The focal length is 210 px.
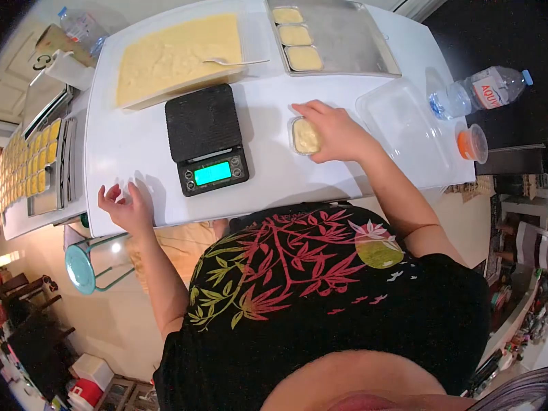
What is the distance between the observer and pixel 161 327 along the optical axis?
0.313 metres

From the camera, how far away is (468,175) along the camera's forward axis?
431 mm

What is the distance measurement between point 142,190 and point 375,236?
42.2cm

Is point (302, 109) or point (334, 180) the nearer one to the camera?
point (302, 109)

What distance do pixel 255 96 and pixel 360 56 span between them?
0.994ft

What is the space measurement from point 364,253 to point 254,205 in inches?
9.10

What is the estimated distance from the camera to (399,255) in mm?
202

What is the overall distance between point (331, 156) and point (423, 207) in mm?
178

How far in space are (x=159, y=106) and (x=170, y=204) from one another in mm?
194

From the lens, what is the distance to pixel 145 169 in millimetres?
367

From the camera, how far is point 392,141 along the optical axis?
402 millimetres

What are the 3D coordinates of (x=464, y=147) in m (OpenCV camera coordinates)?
(0.546, -0.175, 0.403)

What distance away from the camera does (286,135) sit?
15.17 inches

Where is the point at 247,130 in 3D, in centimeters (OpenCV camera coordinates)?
(-5.0, -14.3, 38.0)

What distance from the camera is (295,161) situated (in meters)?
0.391

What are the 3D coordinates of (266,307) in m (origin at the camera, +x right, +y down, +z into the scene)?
(-0.008, 0.098, 0.187)

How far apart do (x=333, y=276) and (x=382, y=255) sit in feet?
0.195

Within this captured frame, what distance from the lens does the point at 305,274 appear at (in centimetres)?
20.3

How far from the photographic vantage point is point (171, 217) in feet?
1.235
